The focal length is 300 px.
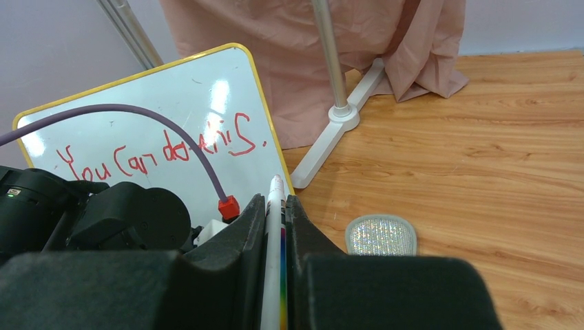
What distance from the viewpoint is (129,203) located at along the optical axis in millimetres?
227

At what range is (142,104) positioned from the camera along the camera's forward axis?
396 millimetres

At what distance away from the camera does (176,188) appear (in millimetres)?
416

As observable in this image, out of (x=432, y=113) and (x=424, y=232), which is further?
(x=432, y=113)

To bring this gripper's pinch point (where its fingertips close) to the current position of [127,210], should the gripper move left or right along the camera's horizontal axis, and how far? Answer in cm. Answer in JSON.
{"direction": "left", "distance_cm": 11.7}

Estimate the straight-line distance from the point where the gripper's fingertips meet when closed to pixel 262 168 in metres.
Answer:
0.262

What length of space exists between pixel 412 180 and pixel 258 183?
241 mm

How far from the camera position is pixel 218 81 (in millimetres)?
388

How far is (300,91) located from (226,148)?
289 mm

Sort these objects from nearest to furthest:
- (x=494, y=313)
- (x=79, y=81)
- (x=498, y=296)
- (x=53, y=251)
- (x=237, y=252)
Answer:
1. (x=494, y=313)
2. (x=237, y=252)
3. (x=53, y=251)
4. (x=498, y=296)
5. (x=79, y=81)

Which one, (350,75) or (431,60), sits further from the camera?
(350,75)

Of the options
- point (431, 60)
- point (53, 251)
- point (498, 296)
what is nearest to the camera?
point (53, 251)

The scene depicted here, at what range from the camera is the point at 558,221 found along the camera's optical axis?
1.214ft

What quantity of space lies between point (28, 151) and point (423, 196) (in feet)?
1.877

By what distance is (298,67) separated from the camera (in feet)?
1.918

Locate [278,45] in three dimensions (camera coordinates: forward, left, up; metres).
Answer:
(0.514, 0.019, 0.205)

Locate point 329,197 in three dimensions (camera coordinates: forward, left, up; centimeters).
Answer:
(48.4, -6.6, -5.6)

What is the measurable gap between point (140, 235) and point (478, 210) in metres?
0.417

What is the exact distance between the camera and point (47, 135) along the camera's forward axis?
1.339 ft

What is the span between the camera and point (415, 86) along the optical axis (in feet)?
1.886

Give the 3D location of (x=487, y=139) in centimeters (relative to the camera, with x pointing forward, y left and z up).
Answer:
(47.7, -32.2, 3.9)

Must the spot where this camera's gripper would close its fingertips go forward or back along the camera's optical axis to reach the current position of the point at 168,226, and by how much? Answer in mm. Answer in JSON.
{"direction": "forward", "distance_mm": 99}

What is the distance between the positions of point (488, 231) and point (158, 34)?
990 mm

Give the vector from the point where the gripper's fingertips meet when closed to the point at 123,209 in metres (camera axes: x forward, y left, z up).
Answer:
(0.072, 0.119, -0.015)

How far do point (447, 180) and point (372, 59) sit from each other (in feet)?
1.045

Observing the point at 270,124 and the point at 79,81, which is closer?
the point at 270,124

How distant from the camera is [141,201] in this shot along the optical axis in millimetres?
236
